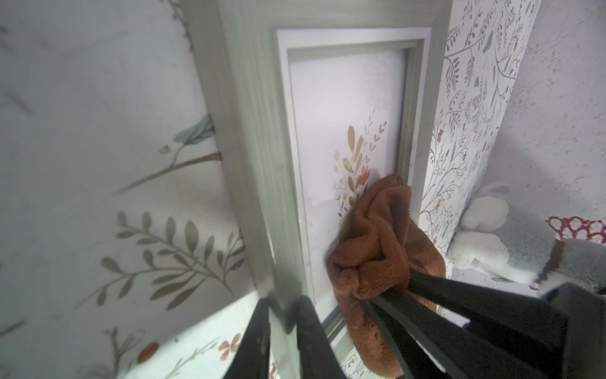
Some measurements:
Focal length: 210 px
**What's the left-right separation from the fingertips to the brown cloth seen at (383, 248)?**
5.5 cm right

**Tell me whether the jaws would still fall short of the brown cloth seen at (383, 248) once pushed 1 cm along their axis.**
yes

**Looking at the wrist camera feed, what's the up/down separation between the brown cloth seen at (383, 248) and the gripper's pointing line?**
0.4 cm up

